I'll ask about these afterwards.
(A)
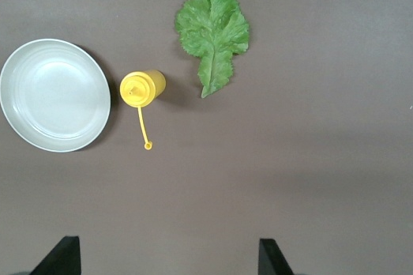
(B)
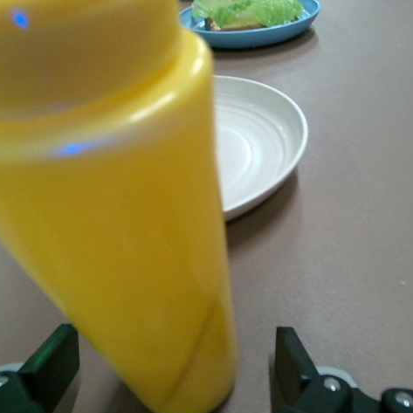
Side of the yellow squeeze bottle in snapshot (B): left.
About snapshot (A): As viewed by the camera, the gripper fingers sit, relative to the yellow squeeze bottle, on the right.
